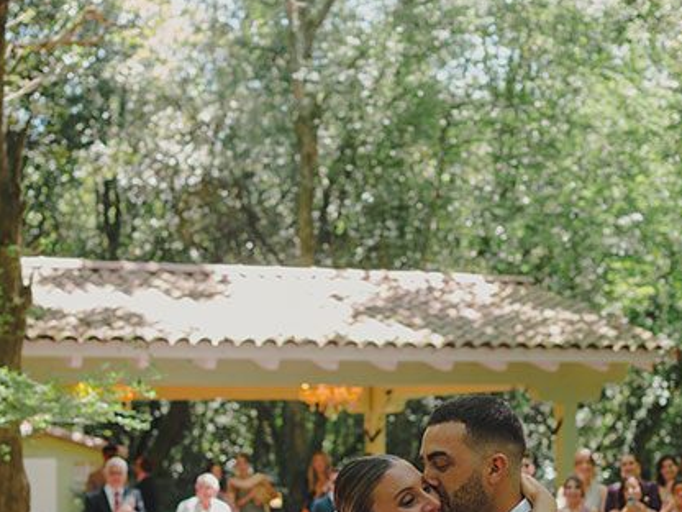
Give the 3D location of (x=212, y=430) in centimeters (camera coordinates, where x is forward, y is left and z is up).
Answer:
(3159, 265, -359)

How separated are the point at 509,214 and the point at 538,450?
5.57 metres

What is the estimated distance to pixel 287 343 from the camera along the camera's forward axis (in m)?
15.4

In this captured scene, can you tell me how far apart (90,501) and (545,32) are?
52.9ft

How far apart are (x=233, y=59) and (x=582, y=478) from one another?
16.5m

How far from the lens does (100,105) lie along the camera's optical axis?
2748 centimetres

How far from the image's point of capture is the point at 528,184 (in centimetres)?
2685

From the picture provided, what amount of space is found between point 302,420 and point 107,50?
728cm

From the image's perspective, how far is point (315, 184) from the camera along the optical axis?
2617 centimetres

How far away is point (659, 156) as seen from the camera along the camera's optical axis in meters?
26.0

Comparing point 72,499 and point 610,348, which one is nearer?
point 610,348

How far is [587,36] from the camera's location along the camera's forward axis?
88.6ft

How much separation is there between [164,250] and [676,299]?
931 cm

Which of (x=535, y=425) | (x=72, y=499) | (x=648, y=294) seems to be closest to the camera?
(x=72, y=499)

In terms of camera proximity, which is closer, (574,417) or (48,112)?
(574,417)

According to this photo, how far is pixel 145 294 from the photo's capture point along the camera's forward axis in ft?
55.0

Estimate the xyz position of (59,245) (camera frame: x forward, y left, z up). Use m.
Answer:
(28.47, 5.16, 0.19)

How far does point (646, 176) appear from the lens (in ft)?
86.2

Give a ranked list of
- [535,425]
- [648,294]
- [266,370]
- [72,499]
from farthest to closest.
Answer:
[535,425] > [648,294] > [72,499] > [266,370]

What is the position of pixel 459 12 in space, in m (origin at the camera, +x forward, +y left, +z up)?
(26.44, -2.01, 4.10)

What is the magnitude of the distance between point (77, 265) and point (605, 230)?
38.0ft

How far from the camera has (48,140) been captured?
2734cm
